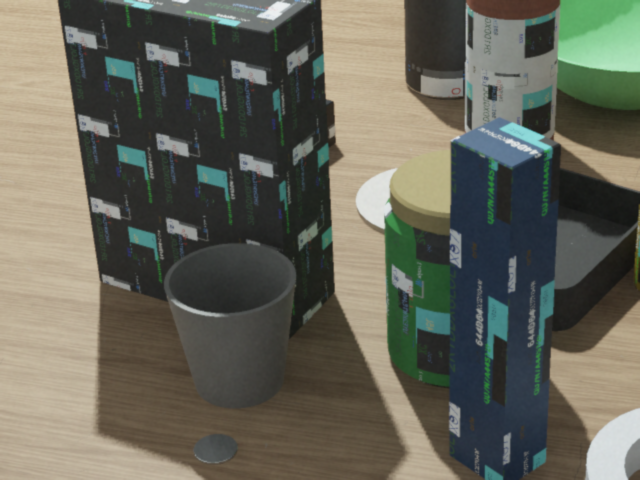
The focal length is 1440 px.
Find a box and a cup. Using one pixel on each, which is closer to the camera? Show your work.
Box: pixel (501, 296), depth ≈ 73.0 cm
Cup: pixel (239, 341), depth ≈ 83.2 cm
Depths: 73.0 < 83.2
Closer to the camera: box
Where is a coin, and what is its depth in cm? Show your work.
Position in the image: (215, 449)
Opposite edges: (194, 449), (237, 449)
Apparent size = 237 − 194 = 43 px
Real size ≈ 2.5 cm
Depth = focal length × real size / apparent size = 1440 × 2.5 / 43 = 83.7 cm
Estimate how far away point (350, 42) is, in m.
1.315
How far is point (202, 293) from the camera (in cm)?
88.7
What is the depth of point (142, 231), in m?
0.947
